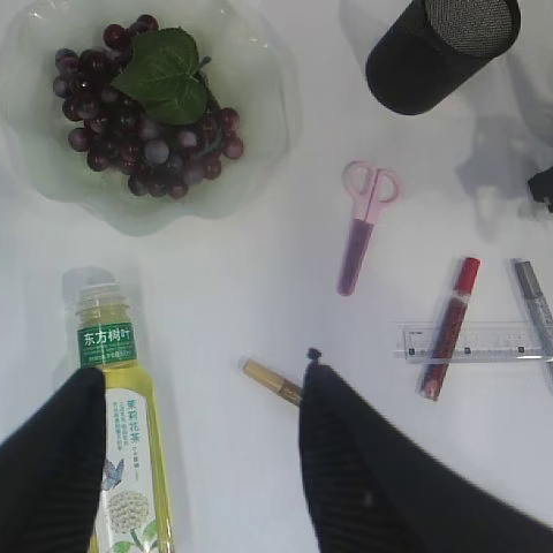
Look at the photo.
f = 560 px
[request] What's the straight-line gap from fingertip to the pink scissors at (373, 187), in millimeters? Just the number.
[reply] 431
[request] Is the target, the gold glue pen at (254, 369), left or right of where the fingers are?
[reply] right
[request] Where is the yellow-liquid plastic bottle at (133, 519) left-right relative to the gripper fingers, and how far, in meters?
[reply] left by 0.044
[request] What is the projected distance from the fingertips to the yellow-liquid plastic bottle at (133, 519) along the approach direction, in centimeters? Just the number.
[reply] 18.5
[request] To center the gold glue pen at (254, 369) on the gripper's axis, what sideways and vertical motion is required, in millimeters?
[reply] right by 44 and down by 175
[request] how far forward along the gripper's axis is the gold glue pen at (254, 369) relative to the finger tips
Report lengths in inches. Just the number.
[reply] 11.5
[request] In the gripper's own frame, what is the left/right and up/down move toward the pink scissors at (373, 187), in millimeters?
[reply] right by 156 and down by 51
